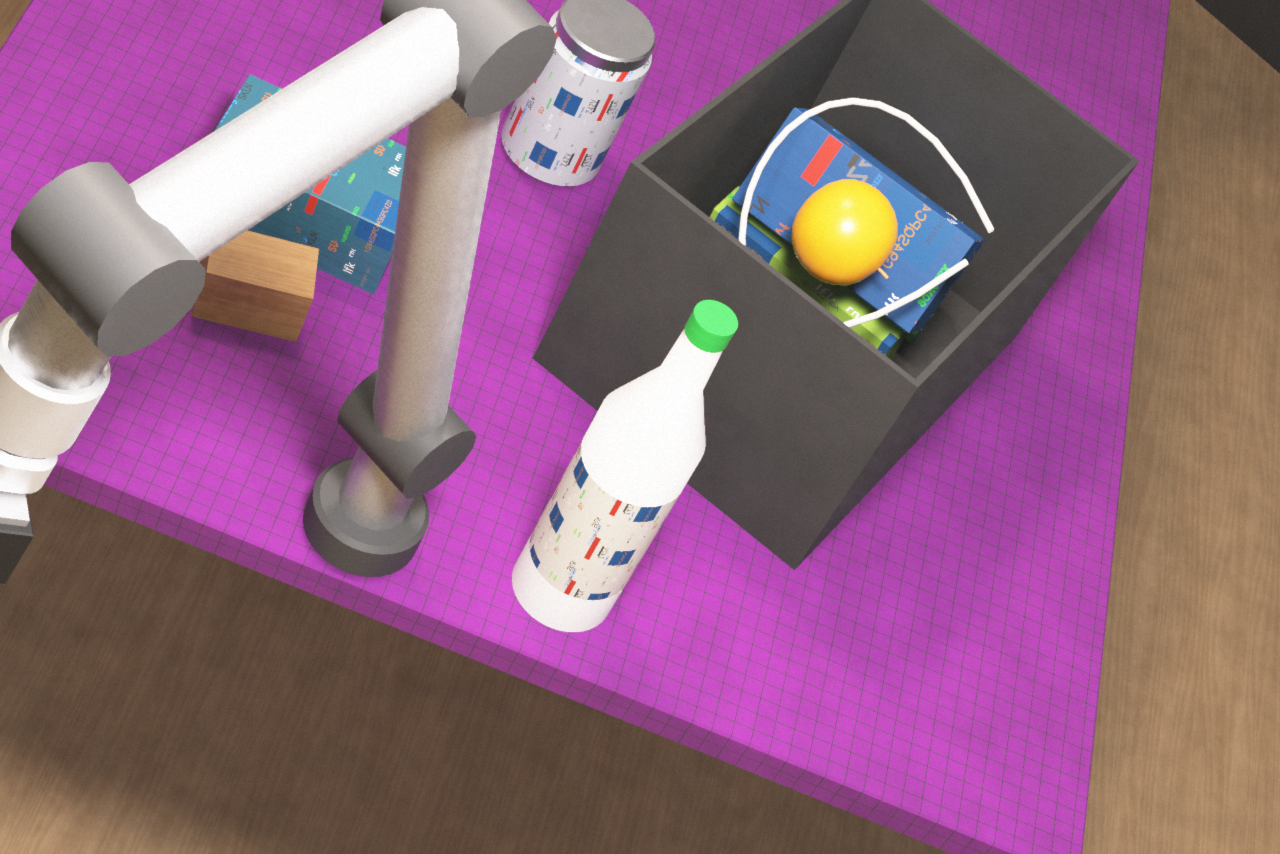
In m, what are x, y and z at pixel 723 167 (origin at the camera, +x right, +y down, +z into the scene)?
(0.067, -0.208, 2.078)

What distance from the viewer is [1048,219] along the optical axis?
6.986 ft

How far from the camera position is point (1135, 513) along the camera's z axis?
3.413 m

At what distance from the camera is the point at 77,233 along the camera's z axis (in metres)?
1.220

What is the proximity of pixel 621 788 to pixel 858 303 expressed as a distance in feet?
3.161

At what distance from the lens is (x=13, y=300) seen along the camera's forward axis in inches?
72.83

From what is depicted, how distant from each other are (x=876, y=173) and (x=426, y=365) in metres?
0.499

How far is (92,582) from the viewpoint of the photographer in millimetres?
2760

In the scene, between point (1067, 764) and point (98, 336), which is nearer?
point (98, 336)

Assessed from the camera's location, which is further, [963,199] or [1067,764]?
[963,199]

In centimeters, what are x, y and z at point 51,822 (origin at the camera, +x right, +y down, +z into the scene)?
(-58.3, 39.2, 256.3)

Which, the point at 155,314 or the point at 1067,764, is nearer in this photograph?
the point at 155,314

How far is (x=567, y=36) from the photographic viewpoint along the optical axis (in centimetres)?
202.9

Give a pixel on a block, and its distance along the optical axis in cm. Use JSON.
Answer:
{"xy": [259, 285], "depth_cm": 187.6}

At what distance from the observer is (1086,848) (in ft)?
9.904

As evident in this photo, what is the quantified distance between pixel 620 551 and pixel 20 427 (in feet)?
1.884

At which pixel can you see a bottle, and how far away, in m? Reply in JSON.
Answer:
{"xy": [622, 482], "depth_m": 1.718}

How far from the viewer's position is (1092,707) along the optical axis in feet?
6.476

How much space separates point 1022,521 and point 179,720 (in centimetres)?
102.3
